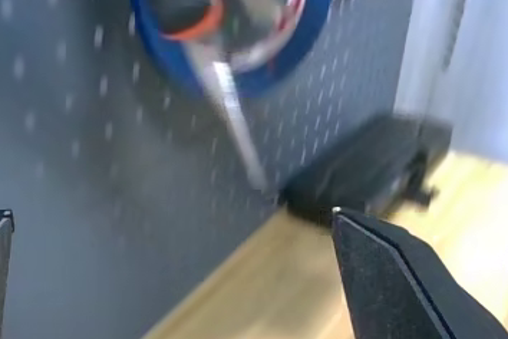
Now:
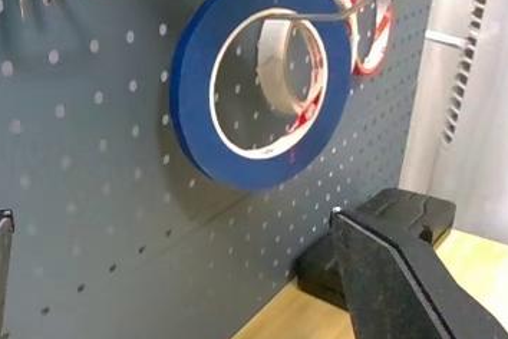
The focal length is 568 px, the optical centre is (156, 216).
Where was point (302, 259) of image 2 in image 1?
[291, 189]
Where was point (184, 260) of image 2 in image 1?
[161, 187]
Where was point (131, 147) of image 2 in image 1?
[92, 59]
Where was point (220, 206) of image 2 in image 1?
[198, 128]
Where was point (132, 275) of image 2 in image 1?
[103, 202]
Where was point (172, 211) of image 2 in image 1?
[145, 133]
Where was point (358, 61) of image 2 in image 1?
out of view
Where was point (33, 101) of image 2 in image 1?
out of view
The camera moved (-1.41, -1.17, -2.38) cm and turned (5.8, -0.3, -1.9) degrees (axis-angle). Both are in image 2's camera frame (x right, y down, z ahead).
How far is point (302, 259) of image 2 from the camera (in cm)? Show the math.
Match in image 1: (291, 189)
Lens distortion: small
Without the rotation = (291, 189) rotated by (-5.8, 0.3, 1.9) degrees = (294, 251)
Shift in x = 294 - 302 = -8 px, too small to triangulate
Depth: about 55.1 cm
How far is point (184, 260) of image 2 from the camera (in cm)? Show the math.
Match in image 1: (161, 187)
Lens distortion: small
Without the rotation = (161, 187) rotated by (-5.8, 0.3, 1.9) degrees = (164, 245)
Shift in x = 164 - 184 = -20 px
Pixels from centre = 164 - 156 = 8 px
Depth = (focal length * move right - pixels from centre * move ahead) / shift = (568 * (-1.41) - 8 * (-2.38)) / (-20) = (-800.88 - (-19.04)) / (-20) = -781.84 / (-20) = 39.1 cm
